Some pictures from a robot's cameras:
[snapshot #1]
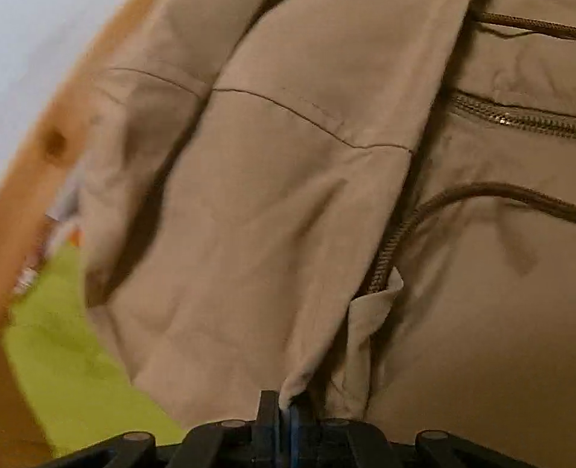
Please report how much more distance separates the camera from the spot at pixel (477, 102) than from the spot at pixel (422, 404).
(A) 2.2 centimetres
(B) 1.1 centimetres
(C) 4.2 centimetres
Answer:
C
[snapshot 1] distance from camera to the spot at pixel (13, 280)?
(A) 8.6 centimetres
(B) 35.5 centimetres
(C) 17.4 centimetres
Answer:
B
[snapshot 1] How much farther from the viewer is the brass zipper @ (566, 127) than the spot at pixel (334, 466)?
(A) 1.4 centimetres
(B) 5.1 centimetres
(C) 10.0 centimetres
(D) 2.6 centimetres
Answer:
B
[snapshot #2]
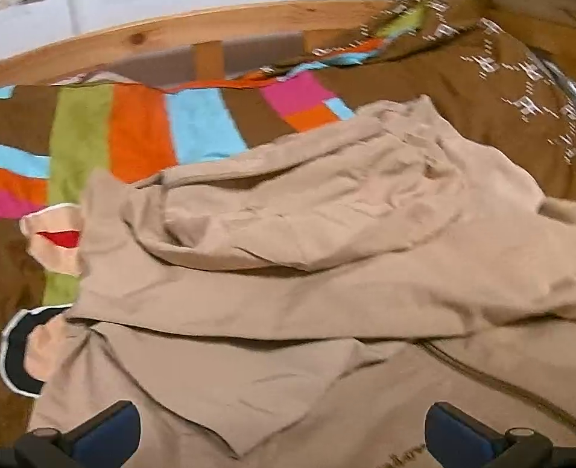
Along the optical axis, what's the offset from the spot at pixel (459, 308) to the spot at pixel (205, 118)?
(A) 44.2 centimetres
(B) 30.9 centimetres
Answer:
B
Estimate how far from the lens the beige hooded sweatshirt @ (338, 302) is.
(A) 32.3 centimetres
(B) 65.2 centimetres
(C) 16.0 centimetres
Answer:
A
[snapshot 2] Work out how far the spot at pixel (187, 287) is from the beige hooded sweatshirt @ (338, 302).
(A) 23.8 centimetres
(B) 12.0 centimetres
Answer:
B
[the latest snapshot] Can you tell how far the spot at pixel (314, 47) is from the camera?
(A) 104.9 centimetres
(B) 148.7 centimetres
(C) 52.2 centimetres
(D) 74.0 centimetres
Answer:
D
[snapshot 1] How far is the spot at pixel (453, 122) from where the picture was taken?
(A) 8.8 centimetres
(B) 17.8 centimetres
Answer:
B
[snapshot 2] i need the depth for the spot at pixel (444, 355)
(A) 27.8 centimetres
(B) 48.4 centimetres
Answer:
A
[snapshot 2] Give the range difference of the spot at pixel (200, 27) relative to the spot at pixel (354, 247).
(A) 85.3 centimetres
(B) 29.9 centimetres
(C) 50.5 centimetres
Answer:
B
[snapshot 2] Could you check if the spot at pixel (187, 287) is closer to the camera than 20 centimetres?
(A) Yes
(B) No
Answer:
B
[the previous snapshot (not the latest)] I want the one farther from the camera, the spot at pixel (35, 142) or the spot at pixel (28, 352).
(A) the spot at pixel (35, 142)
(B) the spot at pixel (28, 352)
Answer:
A
